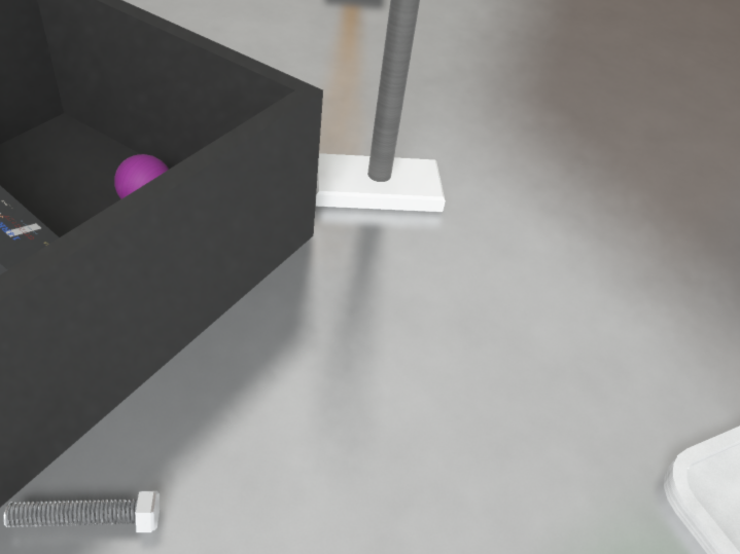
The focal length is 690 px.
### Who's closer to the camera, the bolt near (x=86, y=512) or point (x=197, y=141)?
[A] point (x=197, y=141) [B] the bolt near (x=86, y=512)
B

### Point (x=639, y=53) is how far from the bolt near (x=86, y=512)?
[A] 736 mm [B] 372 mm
A

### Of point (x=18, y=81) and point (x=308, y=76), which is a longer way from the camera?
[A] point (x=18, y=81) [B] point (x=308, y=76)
B

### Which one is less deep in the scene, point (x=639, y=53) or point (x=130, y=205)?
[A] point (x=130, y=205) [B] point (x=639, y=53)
A

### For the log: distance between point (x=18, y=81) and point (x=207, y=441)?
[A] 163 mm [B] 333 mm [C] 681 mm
B

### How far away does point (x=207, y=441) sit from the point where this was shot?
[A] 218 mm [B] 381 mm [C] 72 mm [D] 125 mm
B

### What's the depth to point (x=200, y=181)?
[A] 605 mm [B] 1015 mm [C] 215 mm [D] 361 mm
D

